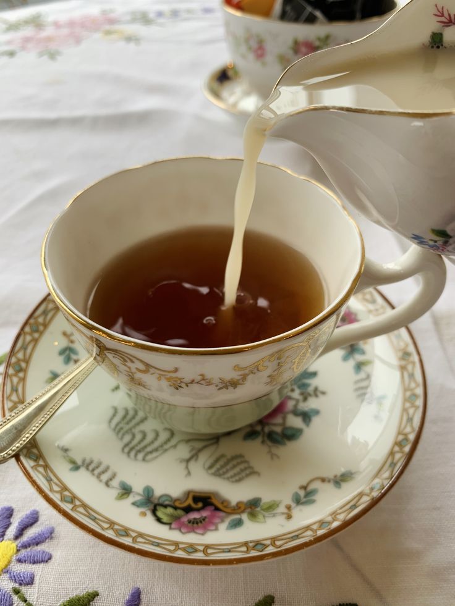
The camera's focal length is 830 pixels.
[request] I want to know how far the teacup handle at pixel column 405, row 310 is from the camera. (Unit: millimetres)
[reply] 233
[request] Length of the teacup handle at pixel column 405, row 310? (Unit: millimetres)
[reply] 42
